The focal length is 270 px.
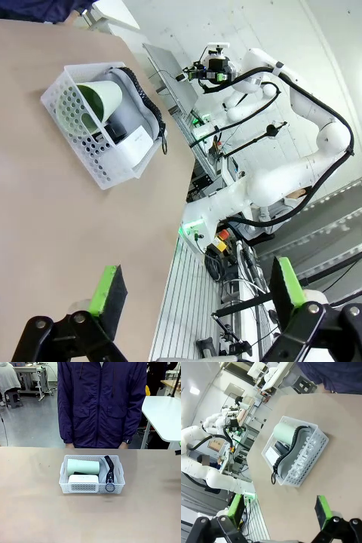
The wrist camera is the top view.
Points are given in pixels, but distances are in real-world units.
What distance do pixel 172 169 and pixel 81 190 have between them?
0.442 meters

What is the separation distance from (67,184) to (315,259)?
364.0 centimetres

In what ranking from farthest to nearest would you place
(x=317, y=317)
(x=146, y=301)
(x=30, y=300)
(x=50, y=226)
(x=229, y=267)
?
(x=229, y=267), (x=146, y=301), (x=50, y=226), (x=30, y=300), (x=317, y=317)

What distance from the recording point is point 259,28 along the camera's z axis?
2.980 m

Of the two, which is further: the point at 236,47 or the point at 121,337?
the point at 236,47

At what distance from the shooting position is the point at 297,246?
3534 millimetres

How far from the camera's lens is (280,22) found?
2.875 m

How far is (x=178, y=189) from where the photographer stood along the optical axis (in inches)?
31.58

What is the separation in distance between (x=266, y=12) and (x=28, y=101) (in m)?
3.440

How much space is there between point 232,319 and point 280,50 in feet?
10.529

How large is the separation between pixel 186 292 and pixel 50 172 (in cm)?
64.9

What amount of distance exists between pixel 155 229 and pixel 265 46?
128.98 inches

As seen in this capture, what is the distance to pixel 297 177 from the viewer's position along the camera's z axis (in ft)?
2.750

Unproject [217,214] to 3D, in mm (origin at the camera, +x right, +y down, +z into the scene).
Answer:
(137, 122, 1013)

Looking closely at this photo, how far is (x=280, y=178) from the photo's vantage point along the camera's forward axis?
33.99 inches

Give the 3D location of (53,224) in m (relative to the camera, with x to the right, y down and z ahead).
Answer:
(-0.165, 0.056, 0.326)

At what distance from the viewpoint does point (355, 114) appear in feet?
10.212

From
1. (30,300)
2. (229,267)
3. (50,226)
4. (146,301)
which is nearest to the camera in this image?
(30,300)

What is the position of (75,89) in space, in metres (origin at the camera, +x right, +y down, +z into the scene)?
(-0.157, -0.138, 0.375)

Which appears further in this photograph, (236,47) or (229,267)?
(236,47)

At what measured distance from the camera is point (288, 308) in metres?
0.096

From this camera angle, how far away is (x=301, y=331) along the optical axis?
0.247 ft

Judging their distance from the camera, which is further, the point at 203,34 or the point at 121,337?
the point at 203,34
